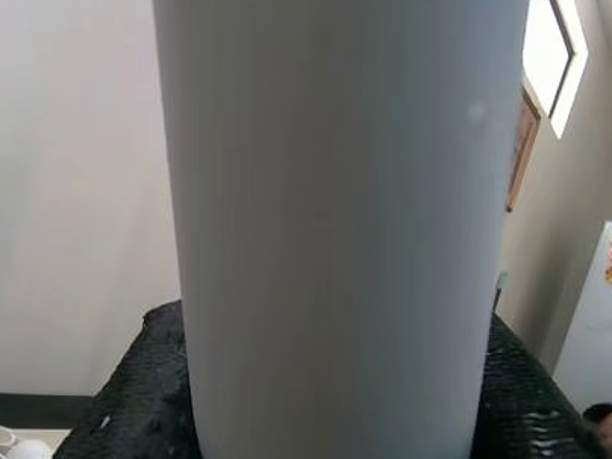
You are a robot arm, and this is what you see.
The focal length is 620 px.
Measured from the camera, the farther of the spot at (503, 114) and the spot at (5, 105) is the spot at (5, 105).
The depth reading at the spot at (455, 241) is 6 cm.
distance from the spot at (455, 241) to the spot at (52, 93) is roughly 85 cm
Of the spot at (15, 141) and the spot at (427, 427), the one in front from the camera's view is the spot at (427, 427).
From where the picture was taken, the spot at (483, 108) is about 6 cm away.
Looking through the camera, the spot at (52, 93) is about 81 cm away.
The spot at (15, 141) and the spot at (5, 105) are 5 cm apart.
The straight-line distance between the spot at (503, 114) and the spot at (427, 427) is 3 cm.
